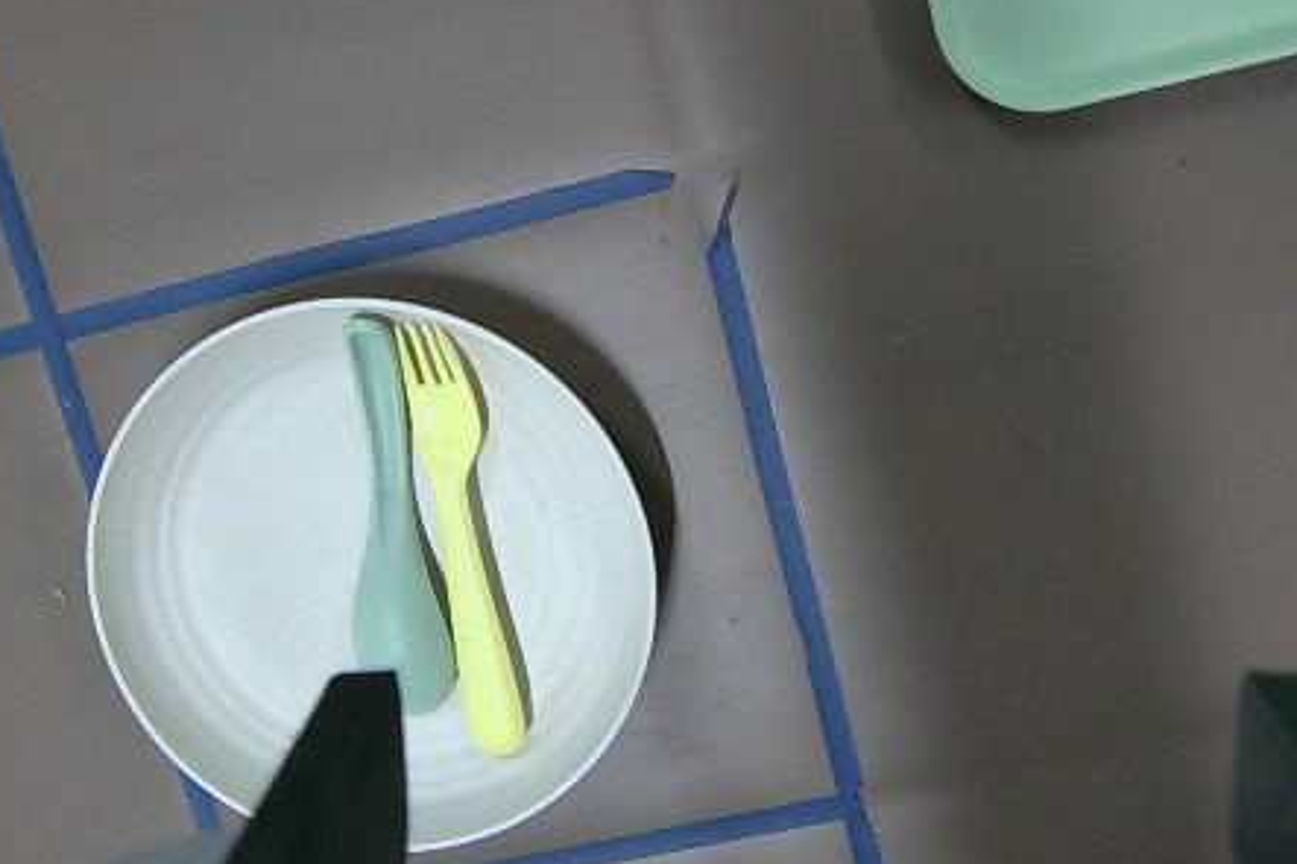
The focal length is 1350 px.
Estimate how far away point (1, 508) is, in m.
0.496
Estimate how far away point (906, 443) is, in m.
0.468
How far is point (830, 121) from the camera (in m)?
0.453
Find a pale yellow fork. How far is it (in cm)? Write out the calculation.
Pixel: (446, 411)
Opposite edges: (428, 324), (508, 753)
Size in pixels = sqrt((508 - 428)^2 + (753 - 324)^2) = 436 px
Actual size ≈ 15.9 cm
Depth = focal length * actual size / size in pixels = 1350 * 15.9 / 436 = 49.2 cm
